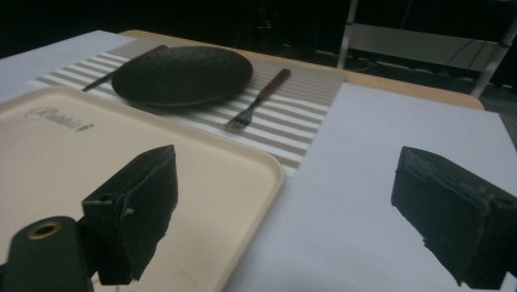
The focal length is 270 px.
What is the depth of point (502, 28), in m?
1.511
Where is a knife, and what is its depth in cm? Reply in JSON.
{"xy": [95, 83], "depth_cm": 41.6}
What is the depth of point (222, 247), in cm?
20.5
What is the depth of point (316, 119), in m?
0.347
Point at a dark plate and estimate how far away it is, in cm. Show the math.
Position in the image: (182, 76)
Endpoints: (112, 83), (252, 70)
Apparent size = √((252 − 112)² + (83 − 70)²) = 141 px
Physical size ≈ 20.3 cm
Distance = focal length × physical size ÷ apparent size = 270 × 20.3 ÷ 141 = 38.9 cm
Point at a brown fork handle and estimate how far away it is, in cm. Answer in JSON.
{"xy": [282, 76], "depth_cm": 42.9}
